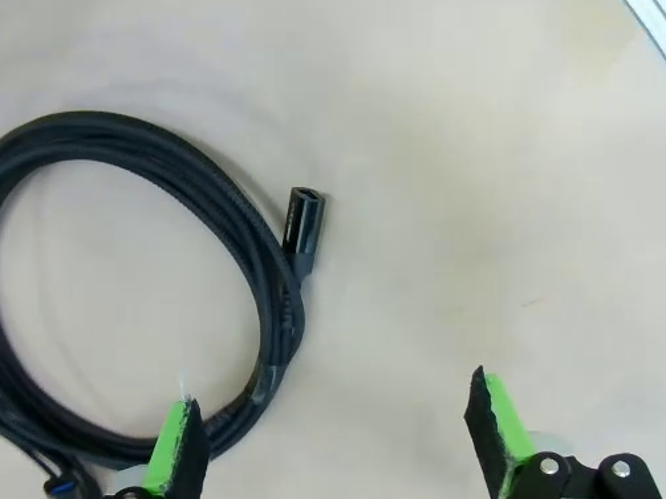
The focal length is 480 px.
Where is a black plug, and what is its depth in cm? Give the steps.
Pixel: (304, 223)
Edge pixels: (294, 274), (310, 189)
Span in pixels = √((310 - 294)² + (274 - 189)²) = 86 px
Actual span ≈ 3.3 cm
Depth = focal length × actual span / span in pixels = 480 × 3.3 / 86 = 18.4 cm
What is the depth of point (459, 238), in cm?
18.7
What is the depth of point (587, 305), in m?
0.194
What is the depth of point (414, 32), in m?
0.158
